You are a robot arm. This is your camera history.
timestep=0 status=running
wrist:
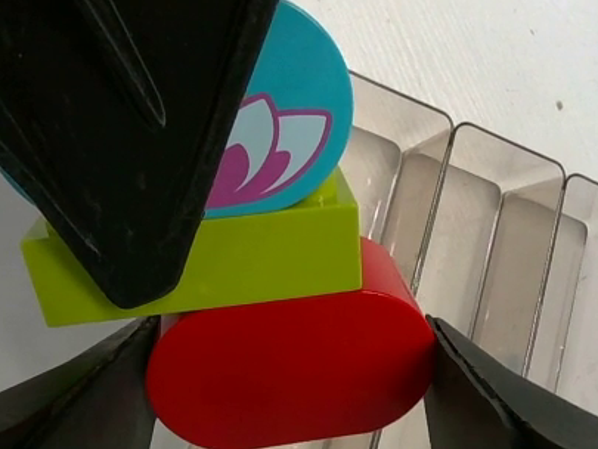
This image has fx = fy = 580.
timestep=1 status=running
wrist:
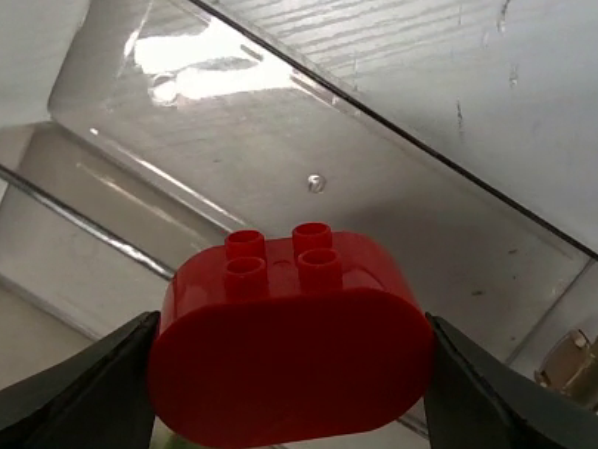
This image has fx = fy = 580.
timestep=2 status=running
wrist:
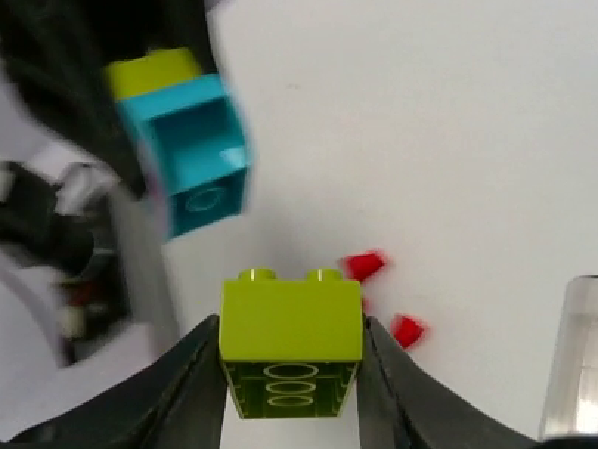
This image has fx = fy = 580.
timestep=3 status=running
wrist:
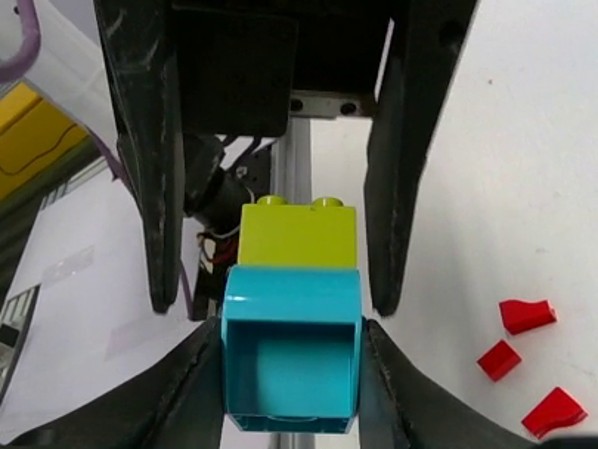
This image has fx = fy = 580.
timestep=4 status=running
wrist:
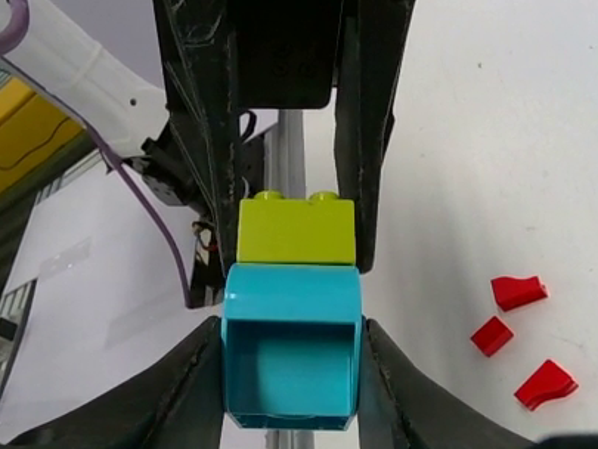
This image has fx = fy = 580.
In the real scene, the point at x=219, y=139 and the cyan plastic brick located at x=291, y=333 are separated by 6.3cm, point to point.
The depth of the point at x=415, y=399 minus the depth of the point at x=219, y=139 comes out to -7.7cm.
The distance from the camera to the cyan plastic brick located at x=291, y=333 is 13.4cm.
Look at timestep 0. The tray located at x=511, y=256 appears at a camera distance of 36.4cm.
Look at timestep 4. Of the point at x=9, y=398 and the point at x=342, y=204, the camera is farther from the point at x=9, y=398.
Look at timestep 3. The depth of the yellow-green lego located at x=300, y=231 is 15.4cm.
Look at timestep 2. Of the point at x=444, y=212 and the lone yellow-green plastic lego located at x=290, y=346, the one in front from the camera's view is the lone yellow-green plastic lego located at x=290, y=346.
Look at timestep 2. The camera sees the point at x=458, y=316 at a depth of 39.1cm.
